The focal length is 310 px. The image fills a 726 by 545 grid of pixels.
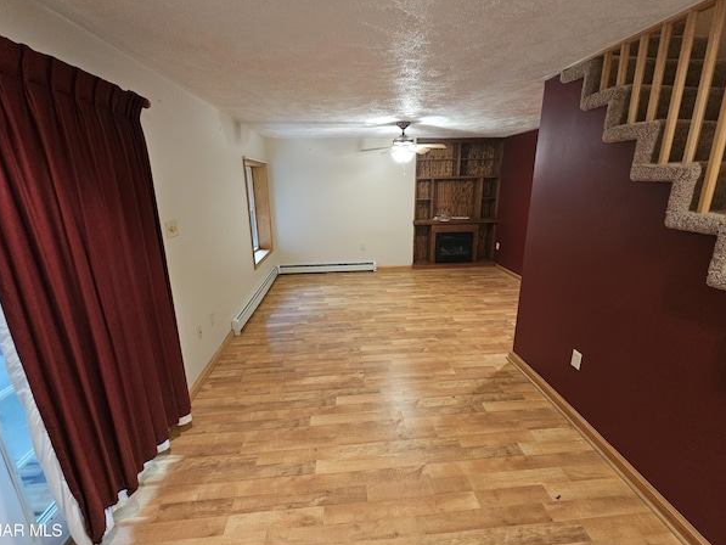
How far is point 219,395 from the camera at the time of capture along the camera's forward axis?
2.39 m

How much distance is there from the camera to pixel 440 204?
566 centimetres

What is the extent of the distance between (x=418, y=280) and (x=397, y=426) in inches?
125

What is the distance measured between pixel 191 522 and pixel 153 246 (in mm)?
1390

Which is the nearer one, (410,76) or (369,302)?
(410,76)

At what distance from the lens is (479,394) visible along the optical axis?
7.75ft

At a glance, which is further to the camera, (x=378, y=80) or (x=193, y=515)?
(x=378, y=80)

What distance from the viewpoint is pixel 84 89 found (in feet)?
4.12

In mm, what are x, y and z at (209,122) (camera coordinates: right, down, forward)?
(-1346, -1328, 2731)

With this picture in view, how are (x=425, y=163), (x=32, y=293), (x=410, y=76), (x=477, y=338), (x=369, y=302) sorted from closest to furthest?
(x=32, y=293) → (x=410, y=76) → (x=477, y=338) → (x=369, y=302) → (x=425, y=163)

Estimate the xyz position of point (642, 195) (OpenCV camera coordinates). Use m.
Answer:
(1.41, -0.39, 1.53)

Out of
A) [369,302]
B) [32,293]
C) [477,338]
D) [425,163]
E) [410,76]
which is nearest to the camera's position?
[32,293]

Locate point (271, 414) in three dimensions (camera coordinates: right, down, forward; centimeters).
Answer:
(-63, 99, 221)

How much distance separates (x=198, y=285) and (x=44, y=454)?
1.45m

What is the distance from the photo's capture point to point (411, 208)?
5.41m

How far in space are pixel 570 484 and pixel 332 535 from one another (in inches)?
49.6

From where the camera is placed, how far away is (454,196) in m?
5.62

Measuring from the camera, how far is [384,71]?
1884mm

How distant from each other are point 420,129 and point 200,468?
424cm

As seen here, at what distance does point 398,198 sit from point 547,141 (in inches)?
129

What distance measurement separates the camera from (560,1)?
115cm

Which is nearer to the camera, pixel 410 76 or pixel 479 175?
pixel 410 76

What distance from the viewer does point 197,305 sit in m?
2.46
